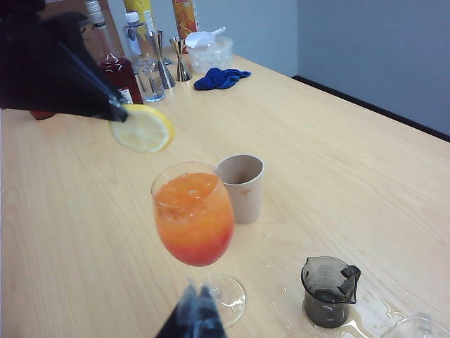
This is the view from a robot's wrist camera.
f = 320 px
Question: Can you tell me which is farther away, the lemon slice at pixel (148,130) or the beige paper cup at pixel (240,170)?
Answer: I'd go with the beige paper cup.

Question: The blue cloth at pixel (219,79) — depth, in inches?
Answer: I'd estimate 38.2 in.

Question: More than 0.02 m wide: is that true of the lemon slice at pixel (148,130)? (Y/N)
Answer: Y

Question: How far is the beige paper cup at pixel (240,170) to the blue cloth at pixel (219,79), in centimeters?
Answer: 52.8 cm or so.

